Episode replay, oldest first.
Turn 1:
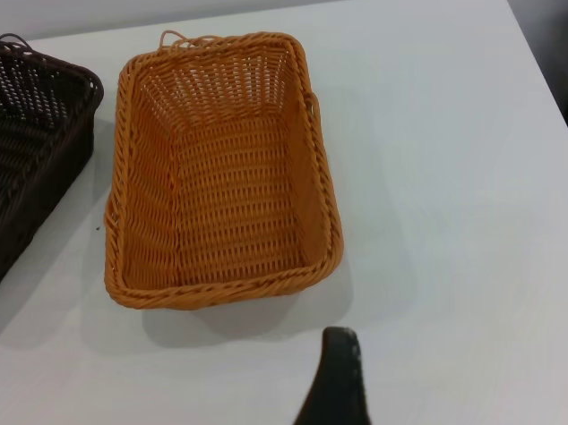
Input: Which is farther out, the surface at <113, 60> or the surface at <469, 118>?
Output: the surface at <113, 60>
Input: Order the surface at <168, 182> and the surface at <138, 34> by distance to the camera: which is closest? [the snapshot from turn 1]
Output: the surface at <168, 182>
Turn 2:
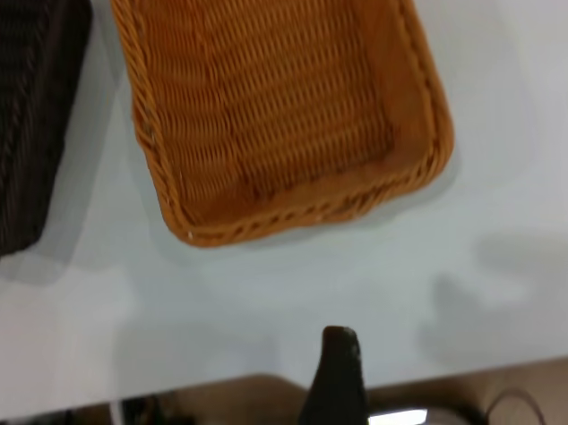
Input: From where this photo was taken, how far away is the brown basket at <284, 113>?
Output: 43.6 centimetres
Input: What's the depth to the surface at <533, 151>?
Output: 39.2 centimetres
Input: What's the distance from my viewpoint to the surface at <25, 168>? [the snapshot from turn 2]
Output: 42.1 centimetres
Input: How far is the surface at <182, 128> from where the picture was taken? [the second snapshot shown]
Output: 40.9 centimetres
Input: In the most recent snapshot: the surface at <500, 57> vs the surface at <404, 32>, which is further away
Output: the surface at <500, 57>
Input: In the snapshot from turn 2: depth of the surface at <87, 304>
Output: 47.9 centimetres
